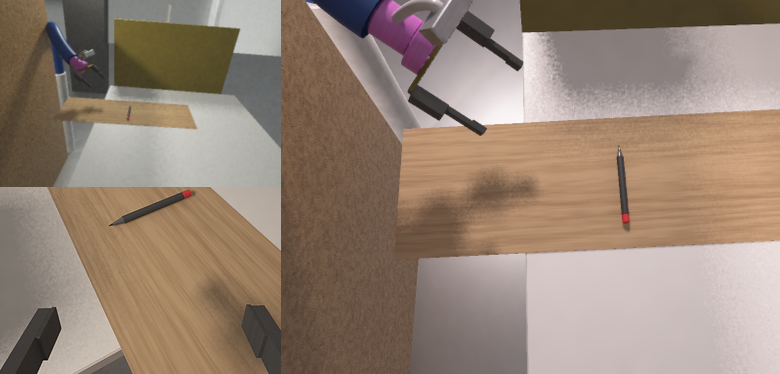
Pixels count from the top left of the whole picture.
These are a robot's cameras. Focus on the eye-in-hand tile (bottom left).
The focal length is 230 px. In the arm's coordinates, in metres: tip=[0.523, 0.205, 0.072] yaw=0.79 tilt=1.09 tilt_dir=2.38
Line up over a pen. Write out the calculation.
Pen: pixel (152, 208)
Going straight down, the gripper lands at: (157, 356)
Offset right in the image ≈ 0.000 m
Offset up in the image ≈ 0.192 m
Image right, in the arm's axes = (cos(yaw), sin(yaw)) = (cos(0.79), sin(0.79)) = (0.704, 0.710)
Image up, in the arm's axes = (-sin(yaw), cos(yaw)) = (-0.710, 0.704)
Move = offset right × image right + offset up × image up = 0.000 × (0.704, 0.710) + 0.192 × (-0.710, 0.704) = (-0.136, 0.135) m
New position = tip + move = (0.523, 0.205) + (-0.136, 0.135) = (0.387, 0.340) m
Distance to move = √((-0.136)² + 0.135²) = 0.192 m
Lined up already (within 0.02 m)? 0.192 ≥ 0.02, so no
